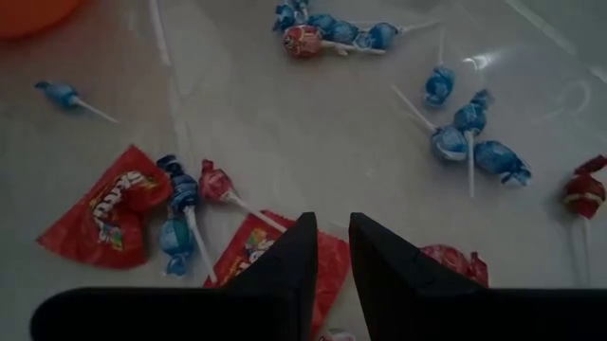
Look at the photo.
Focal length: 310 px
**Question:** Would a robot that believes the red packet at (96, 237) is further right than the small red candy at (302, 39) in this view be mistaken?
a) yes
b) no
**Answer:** a)

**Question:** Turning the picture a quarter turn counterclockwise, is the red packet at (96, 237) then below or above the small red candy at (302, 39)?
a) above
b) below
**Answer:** b)

